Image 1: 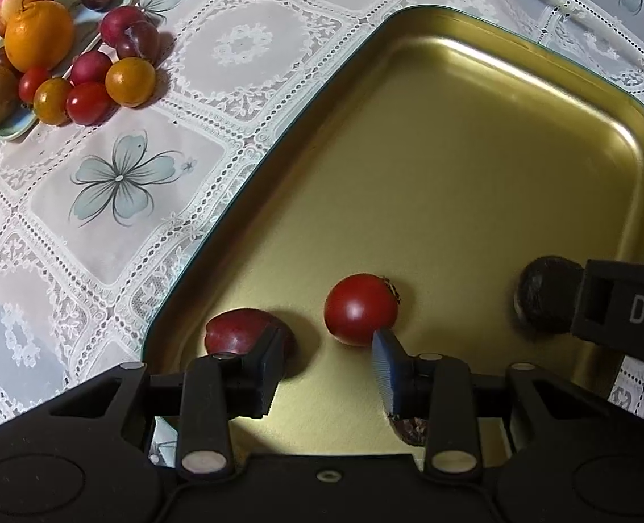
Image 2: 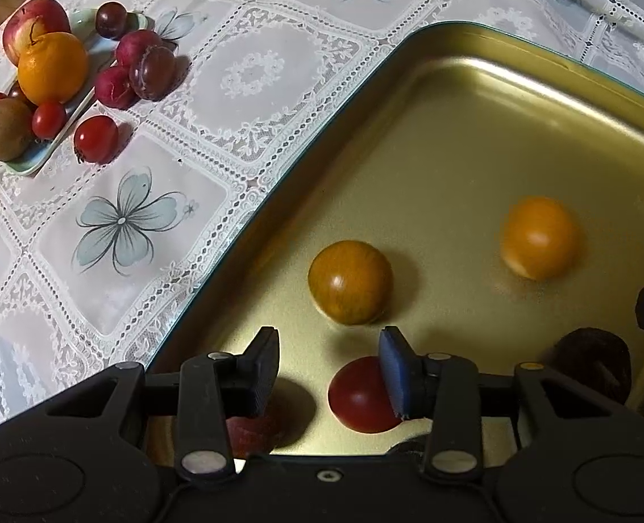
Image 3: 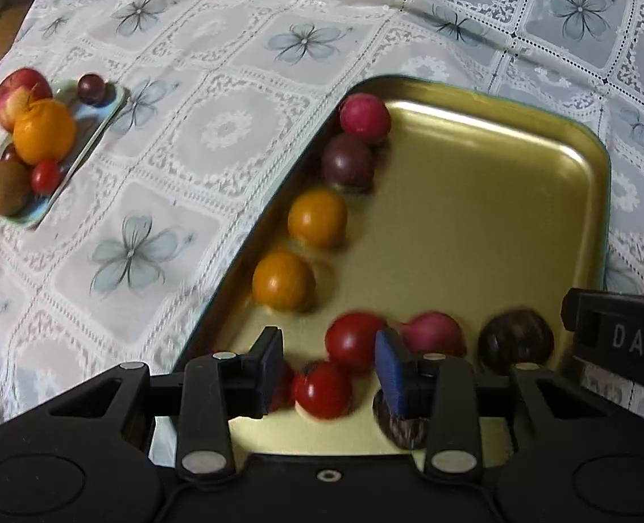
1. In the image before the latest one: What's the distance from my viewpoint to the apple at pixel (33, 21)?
Looks like 27.0 cm.
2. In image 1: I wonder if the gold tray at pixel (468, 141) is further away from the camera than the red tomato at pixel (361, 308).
Yes.
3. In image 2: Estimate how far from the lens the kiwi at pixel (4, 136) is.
It's about 26.6 cm away.
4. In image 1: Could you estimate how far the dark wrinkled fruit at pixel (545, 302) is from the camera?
Somewhere near 18.4 cm.
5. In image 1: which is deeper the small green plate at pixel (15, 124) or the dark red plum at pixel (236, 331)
Probably the small green plate.
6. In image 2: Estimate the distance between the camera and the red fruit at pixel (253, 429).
It's about 16.1 cm away.
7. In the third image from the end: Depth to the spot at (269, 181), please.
22.3 cm, roughly.
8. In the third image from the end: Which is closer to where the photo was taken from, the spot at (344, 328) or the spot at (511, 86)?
The spot at (344, 328) is closer.
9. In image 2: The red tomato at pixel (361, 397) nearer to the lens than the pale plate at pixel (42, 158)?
Yes.
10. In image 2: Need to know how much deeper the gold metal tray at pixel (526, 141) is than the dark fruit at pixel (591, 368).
Just about 6.7 cm.
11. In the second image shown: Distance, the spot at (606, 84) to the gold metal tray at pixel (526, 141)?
Roughly 6.0 cm in a straight line.
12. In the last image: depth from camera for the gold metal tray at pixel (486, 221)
It's roughly 27.0 cm from the lens.
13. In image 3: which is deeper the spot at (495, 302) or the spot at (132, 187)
I'd go with the spot at (132, 187).
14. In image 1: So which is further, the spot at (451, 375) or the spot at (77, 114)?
The spot at (77, 114).
